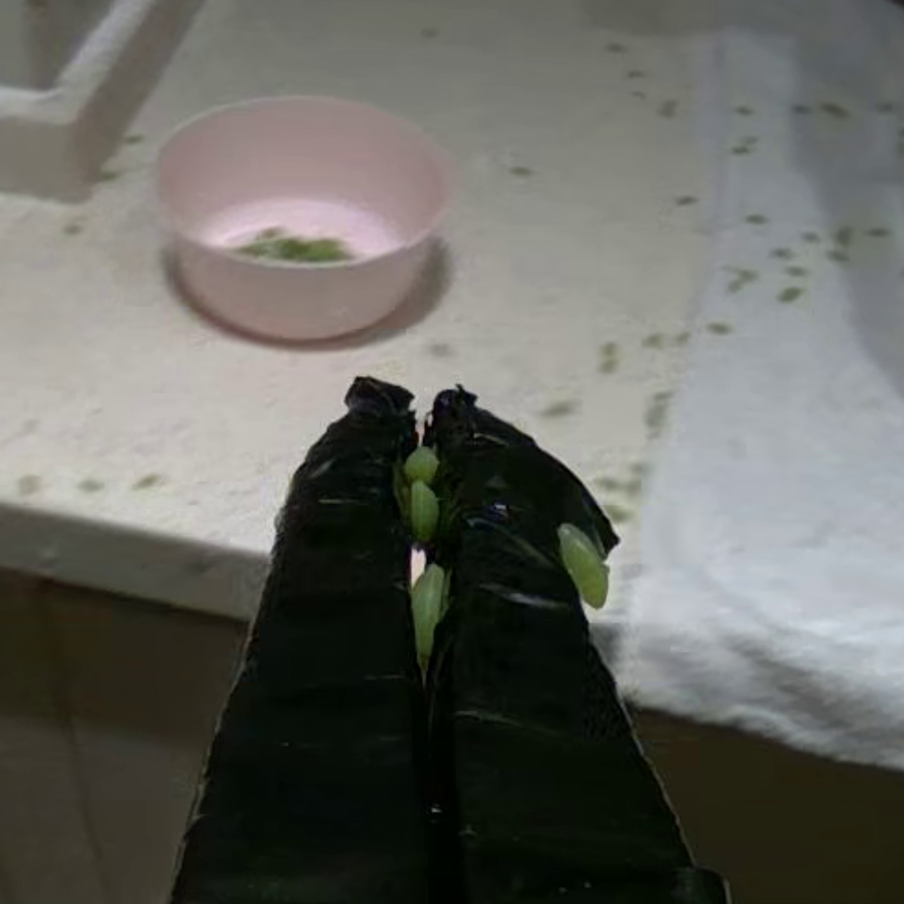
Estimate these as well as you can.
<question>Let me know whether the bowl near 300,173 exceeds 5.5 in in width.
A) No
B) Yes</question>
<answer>A</answer>
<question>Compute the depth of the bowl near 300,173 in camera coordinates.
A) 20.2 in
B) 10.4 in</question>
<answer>A</answer>
